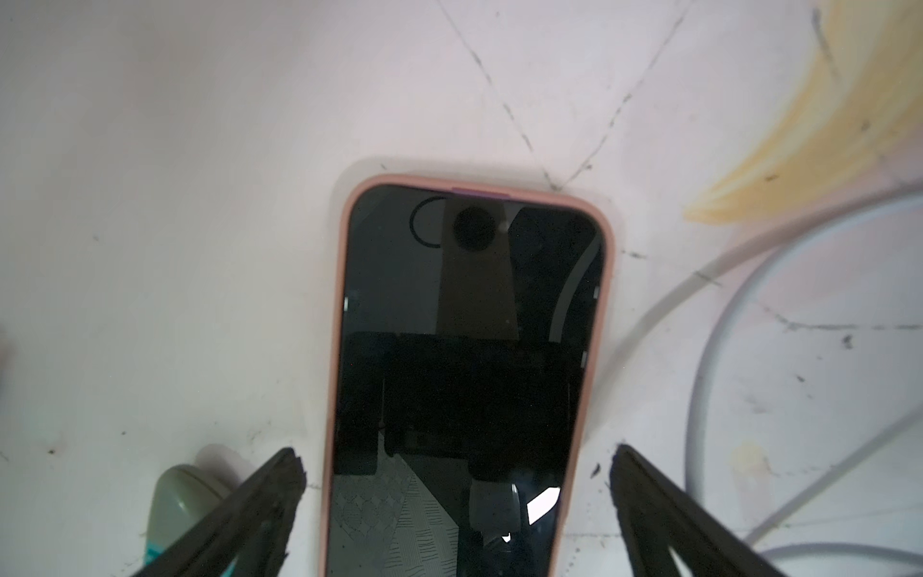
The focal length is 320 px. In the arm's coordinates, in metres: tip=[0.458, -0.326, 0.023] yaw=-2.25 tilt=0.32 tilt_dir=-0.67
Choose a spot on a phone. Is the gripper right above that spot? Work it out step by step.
Phone: pixel (476, 271)
Where the gripper would land: (456, 451)
Error right in the picture ≈ 0.006 m
Error up in the picture ≈ 0.053 m
Picture right, in the arm's axes = (cos(yaw), sin(yaw)) = (cos(-2.25), sin(-2.25)) = (-0.628, -0.778)
Picture up, in the arm's axes = (-sin(yaw), cos(yaw)) = (0.778, -0.628)
Move = error right × picture right + error up × picture up = 0.006 × (-0.628, -0.778) + 0.053 × (0.778, -0.628) = (0.037, -0.038) m
New position = tip + move = (0.458, -0.326) + (0.037, -0.038) = (0.495, -0.364) m
Distance to move = √(0.037² + (-0.038)²) = 0.053 m
Lined up (within 0.02 m)? 0.053 ≥ 0.02, so no
